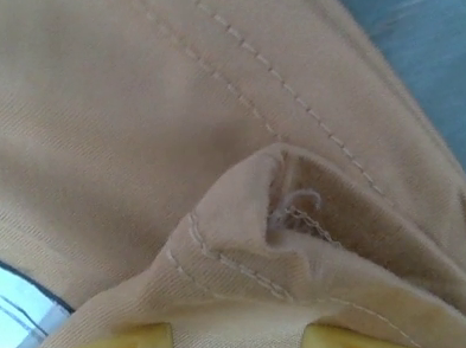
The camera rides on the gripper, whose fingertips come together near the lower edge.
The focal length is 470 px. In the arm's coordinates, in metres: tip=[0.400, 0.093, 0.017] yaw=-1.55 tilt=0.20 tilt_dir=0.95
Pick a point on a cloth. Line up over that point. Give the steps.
Cloth: at (122, 108)
Spot straight below the gripper: (241, 344)
Gap right in the picture ~ -0.020 m
Gap up in the picture ~ 0.047 m
Picture right, in the arm's axes = (cos(yaw), sin(yaw)) = (cos(-1.55), sin(-1.55)) = (0.021, -1.000)
Picture up, in the arm's axes = (-sin(yaw), cos(yaw)) = (1.000, 0.021)
Move = gap right * picture right + gap up * picture up = -0.020 * (0.021, -1.000) + 0.047 * (1.000, 0.021) = (0.047, 0.021) m
New position = tip + move = (0.400, 0.093) + (0.047, 0.021) = (0.447, 0.114) m
Length of the move = sqrt(0.047**2 + 0.021**2) = 0.051 m
Lined up before the move (within 0.02 m)? 0.051 >= 0.02, so no
